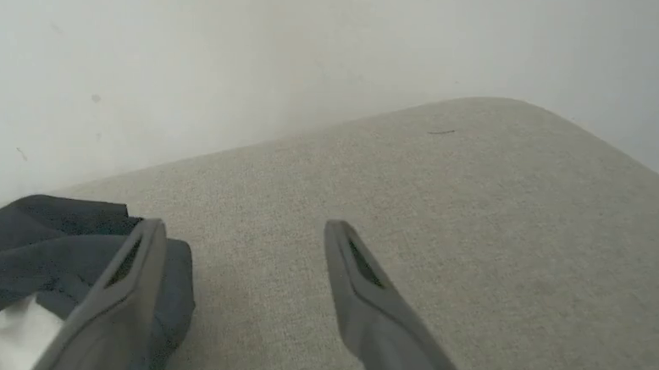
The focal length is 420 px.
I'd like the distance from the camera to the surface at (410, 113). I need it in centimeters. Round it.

42 cm.

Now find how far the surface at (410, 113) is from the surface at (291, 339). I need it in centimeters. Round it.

27 cm.

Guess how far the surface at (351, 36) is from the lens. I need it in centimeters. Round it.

48 cm.

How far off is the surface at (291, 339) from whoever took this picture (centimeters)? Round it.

20 cm.

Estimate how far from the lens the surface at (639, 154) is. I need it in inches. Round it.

27 in.

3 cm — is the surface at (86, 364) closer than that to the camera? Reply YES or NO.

NO.

